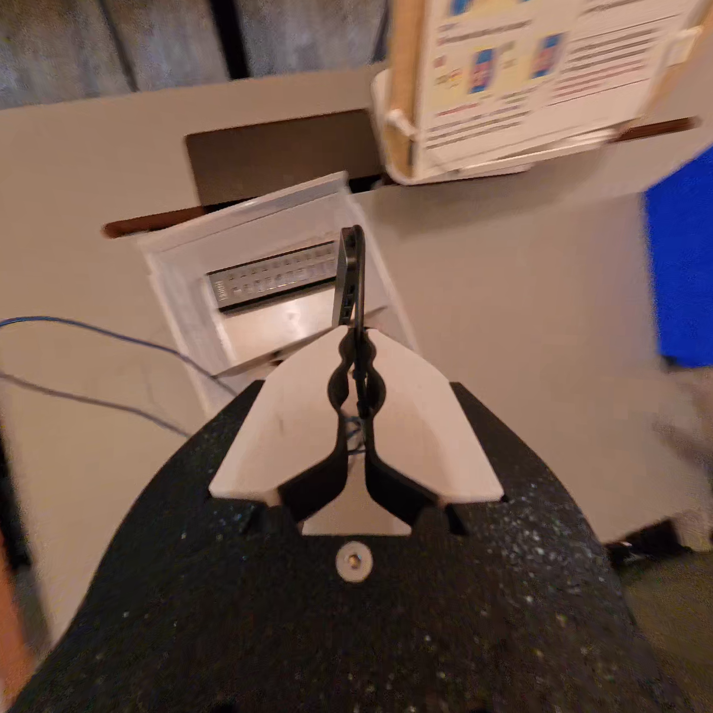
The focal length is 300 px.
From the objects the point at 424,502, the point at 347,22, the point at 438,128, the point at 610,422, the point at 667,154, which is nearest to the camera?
the point at 424,502

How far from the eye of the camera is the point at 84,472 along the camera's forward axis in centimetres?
35.2

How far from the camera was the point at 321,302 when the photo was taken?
0.399m

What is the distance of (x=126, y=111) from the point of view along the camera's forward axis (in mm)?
378

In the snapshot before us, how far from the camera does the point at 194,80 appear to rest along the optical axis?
1.107 metres

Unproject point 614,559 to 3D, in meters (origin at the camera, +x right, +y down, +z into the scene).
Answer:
(0.403, 0.316, 0.467)

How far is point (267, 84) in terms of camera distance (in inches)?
15.87

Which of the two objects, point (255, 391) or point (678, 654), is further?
point (678, 654)

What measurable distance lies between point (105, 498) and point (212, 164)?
43.4 cm

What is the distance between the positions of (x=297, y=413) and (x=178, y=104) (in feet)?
1.657

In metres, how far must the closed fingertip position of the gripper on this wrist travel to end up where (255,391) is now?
0.064

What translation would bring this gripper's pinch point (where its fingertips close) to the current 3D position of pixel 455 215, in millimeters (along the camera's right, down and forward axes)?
(144, -194, 289)

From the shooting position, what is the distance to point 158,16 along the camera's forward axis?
3.623 ft

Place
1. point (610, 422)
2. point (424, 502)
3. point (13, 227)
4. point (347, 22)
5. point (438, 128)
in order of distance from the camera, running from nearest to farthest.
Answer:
point (424, 502), point (438, 128), point (13, 227), point (610, 422), point (347, 22)

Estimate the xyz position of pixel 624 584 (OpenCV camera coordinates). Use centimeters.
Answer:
(41.4, 35.2, 46.1)

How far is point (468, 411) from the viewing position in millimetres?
83

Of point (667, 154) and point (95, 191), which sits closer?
point (95, 191)

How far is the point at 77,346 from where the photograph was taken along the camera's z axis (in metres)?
0.359

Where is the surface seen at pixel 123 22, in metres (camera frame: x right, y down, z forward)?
(-0.845, -1.214, 1.086)

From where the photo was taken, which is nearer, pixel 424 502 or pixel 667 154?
pixel 424 502

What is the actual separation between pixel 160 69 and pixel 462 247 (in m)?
1.414

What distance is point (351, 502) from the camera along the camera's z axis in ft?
1.288

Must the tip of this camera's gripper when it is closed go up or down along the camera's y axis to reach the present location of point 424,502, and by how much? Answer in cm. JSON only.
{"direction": "down", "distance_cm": 4.2}

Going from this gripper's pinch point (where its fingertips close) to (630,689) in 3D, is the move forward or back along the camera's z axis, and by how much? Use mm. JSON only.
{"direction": "back", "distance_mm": 105}

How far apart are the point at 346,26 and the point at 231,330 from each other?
1.479 m

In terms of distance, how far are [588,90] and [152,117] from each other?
0.502 metres

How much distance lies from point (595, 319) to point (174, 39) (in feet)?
5.441
